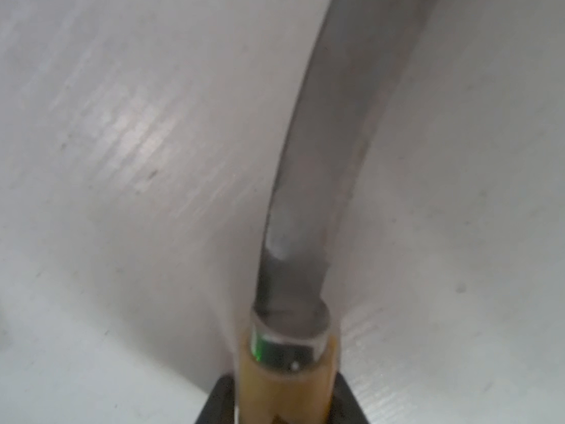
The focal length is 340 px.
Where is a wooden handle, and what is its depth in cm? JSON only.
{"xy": [285, 401], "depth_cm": 7.2}
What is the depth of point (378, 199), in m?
0.073
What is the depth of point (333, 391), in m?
0.077
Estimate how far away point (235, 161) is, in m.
0.069
